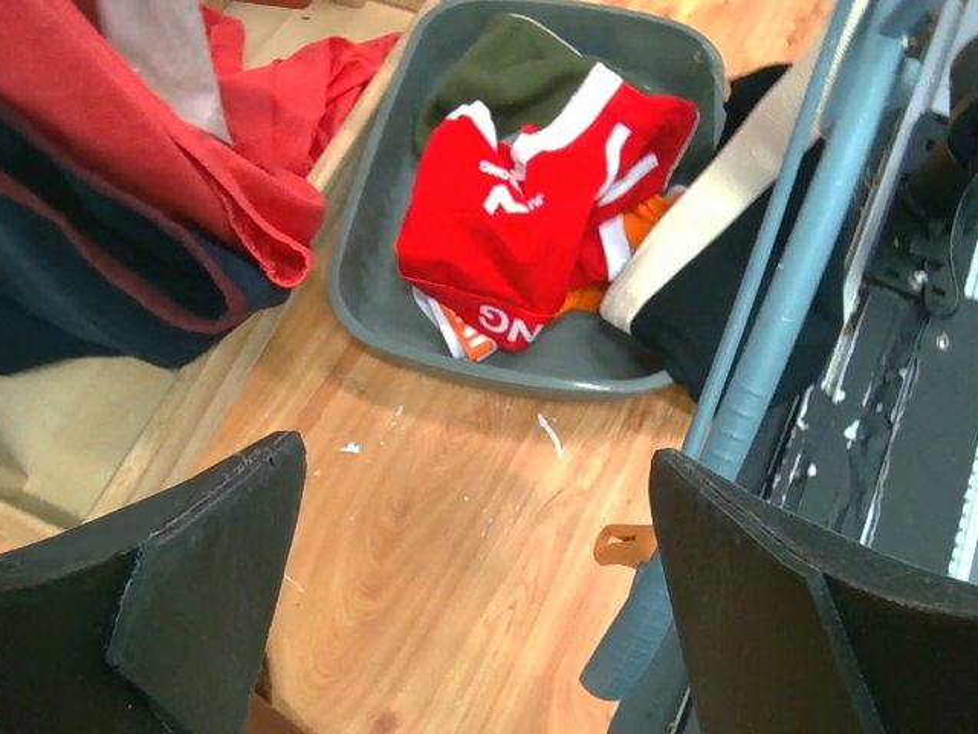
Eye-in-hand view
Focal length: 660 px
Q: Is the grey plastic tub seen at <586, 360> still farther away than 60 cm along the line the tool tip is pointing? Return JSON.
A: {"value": false}
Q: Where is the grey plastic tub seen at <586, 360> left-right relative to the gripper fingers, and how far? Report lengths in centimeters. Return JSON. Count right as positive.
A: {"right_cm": 7.4}
